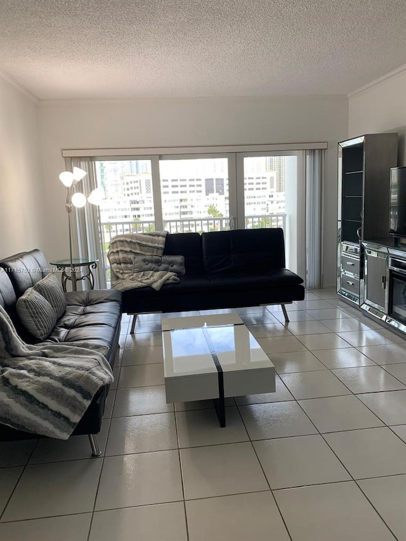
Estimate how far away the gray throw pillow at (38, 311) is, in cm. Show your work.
Edges: (19, 298), (52, 330)
Real span ≈ 30.3 cm
Span in pixels = sqrt((52 - 19)^2 + (330 - 298)^2) = 46 px
Focal length ≈ 410 px
Distance = focal length * real span / span in pixels = 410 * 30.3 / 46 = 270.1 cm
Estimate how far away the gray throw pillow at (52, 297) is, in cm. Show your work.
Edges: (38, 281), (63, 313)
Real span ≈ 31.0 cm
Span in pixels = sqrt((63 - 38)^2 + (313 - 281)^2) = 41 px
Distance = focal length * real span / span in pixels = 410 * 31.0 / 41 = 310.0 cm
